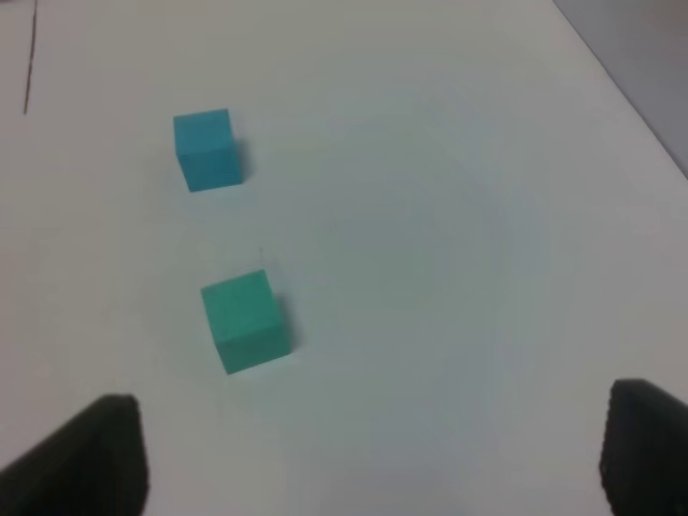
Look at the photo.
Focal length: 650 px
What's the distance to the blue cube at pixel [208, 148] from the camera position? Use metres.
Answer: Depth: 0.432m.
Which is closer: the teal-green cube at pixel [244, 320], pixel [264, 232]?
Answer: The teal-green cube at pixel [244, 320], I think.
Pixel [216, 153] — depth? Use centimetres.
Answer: 43.6cm from the camera.
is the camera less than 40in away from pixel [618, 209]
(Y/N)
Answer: Y
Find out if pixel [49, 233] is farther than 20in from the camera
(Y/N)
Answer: N
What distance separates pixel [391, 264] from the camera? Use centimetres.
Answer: Approximately 42.0cm.
